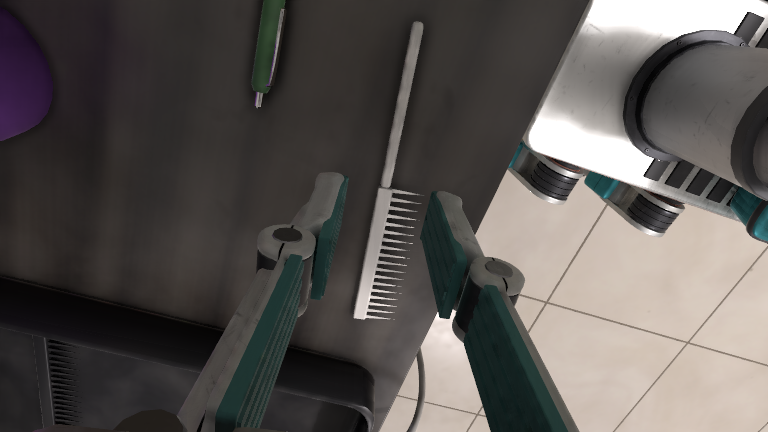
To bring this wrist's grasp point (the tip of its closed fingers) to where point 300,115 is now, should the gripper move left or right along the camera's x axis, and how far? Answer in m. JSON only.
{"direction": "left", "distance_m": 0.047}

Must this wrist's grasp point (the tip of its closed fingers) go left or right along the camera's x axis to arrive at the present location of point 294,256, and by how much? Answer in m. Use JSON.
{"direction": "left", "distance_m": 0.026}

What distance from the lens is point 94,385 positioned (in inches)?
12.39

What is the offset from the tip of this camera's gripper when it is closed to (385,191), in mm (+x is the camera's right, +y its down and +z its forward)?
(0, -19, 78)

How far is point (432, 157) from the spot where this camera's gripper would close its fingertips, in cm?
8.8

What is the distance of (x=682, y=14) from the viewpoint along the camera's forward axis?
0.601m

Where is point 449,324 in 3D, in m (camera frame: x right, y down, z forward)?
(0.239, 0.396, 1.543)

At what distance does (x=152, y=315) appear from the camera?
11.28 inches

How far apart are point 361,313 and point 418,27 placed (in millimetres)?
182

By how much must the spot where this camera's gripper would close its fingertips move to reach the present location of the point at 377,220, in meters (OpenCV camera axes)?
(-0.005, -0.001, 0.086)

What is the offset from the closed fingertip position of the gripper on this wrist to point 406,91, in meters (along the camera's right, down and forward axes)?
(0.011, -0.071, 0.053)

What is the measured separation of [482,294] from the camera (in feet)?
0.402

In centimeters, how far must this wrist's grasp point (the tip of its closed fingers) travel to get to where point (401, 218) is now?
8.9

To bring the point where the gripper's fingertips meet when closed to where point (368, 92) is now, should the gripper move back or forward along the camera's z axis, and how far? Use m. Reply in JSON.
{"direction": "forward", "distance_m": 0.058}

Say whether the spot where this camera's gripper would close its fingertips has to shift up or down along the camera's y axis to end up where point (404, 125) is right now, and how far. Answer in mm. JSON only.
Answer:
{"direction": "up", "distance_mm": 55}

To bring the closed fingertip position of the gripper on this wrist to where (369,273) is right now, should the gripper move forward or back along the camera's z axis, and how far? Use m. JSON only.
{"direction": "forward", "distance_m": 0.103}

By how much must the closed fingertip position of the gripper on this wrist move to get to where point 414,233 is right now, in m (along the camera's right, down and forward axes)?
(0.019, 0.007, 0.096)

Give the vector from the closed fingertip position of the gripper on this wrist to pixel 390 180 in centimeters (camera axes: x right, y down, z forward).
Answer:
(0.3, -2.5, 7.5)
